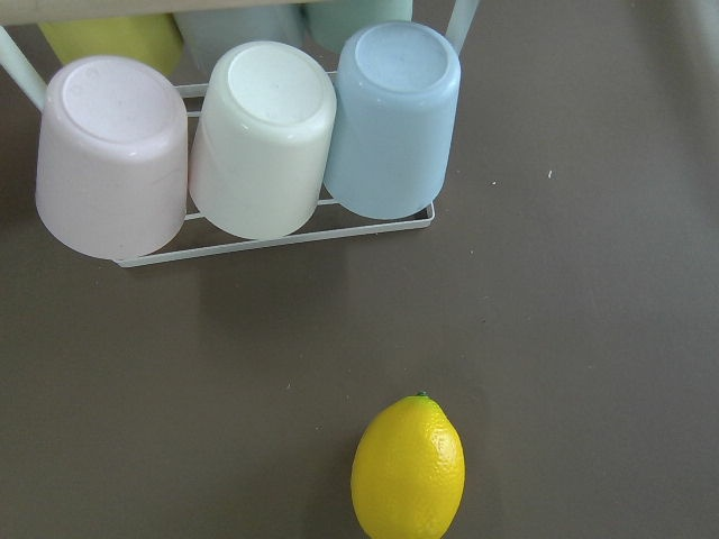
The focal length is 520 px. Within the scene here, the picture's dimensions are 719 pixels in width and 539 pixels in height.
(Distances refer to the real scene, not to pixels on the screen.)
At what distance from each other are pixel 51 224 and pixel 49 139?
59mm

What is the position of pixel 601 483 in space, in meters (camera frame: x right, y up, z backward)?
(0.167, -0.146, -0.361)

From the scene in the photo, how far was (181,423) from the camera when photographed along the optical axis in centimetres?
34.5

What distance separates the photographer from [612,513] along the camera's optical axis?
1.169 feet

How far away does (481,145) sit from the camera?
41.5 cm

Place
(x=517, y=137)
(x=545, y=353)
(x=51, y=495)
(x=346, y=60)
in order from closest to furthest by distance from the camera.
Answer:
(x=346, y=60), (x=51, y=495), (x=545, y=353), (x=517, y=137)

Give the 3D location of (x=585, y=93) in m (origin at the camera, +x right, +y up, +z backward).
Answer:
(0.188, 0.149, -0.436)

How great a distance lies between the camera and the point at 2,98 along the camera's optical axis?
15.29 inches

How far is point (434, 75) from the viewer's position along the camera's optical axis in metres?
0.238

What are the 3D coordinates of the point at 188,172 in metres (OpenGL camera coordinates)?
(-0.089, 0.052, -0.270)

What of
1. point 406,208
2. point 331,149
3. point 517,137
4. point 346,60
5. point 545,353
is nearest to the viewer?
point 346,60

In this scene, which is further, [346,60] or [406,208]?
[406,208]

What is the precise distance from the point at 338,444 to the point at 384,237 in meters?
0.150

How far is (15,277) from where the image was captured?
358 millimetres

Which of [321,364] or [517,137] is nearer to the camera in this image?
[321,364]

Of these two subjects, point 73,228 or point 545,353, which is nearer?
point 73,228

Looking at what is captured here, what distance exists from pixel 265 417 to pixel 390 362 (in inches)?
3.65

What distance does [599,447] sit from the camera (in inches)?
14.42

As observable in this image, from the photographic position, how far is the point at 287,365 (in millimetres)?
360

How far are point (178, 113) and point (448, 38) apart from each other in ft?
0.461

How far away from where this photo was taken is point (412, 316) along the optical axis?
1.237 ft

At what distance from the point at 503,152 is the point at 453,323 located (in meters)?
0.146

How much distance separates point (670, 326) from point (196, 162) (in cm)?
35.5
